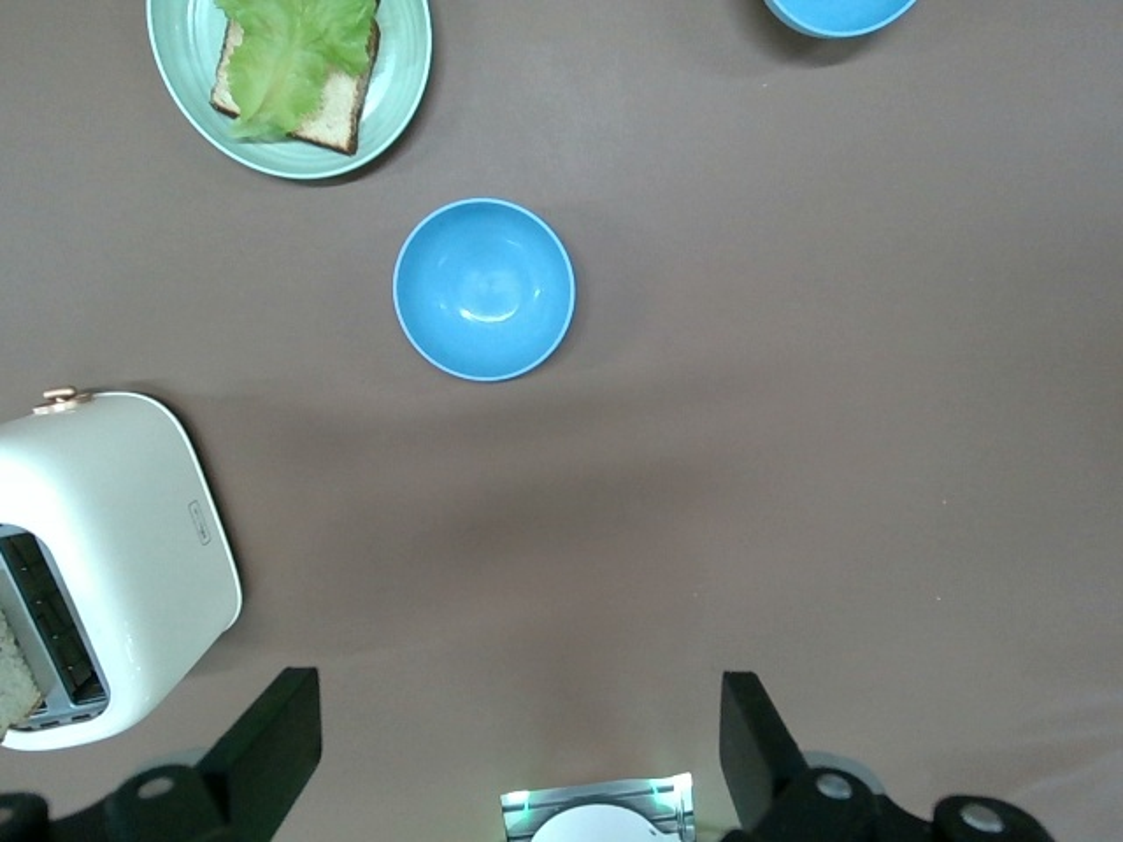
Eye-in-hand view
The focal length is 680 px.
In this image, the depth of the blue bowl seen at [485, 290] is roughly 54.9 cm.
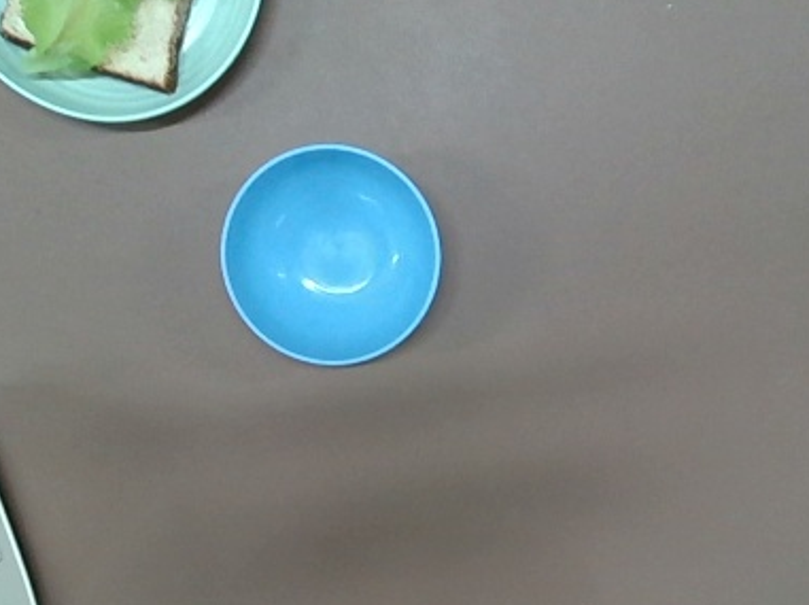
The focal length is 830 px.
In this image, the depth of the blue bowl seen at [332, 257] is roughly 55.0 cm.
